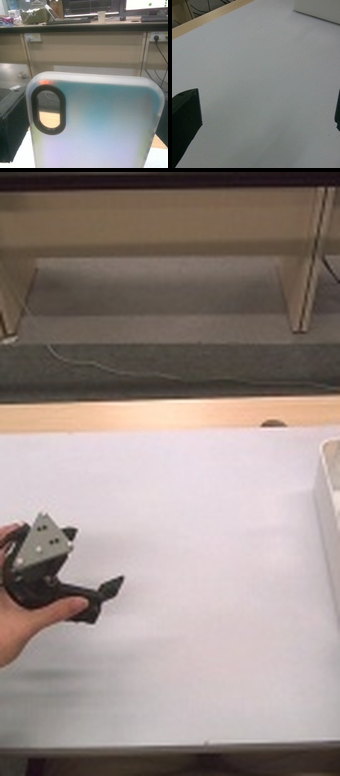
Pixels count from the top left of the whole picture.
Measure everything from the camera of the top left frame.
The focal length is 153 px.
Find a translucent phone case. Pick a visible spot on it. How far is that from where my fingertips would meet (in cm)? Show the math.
Where the fingertips would meet: at (86, 93), depth ≈ 11.2 cm
Translucent phone case: at (94, 122), depth ≈ 7.2 cm
Forward = object depth - fingertip depth = 7.2 - 11.2 = -4.0 cm
Right of the fingertips ≈ 0.1 cm
Down from the fingertips ≈ 1.2 cm
Distance = √(forward² + right² + down²) = √((-4.0)² + 0.1² + 1.2²) = 4.2 cm
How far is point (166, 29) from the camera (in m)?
0.917
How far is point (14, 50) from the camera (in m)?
1.702
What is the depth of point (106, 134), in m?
0.074
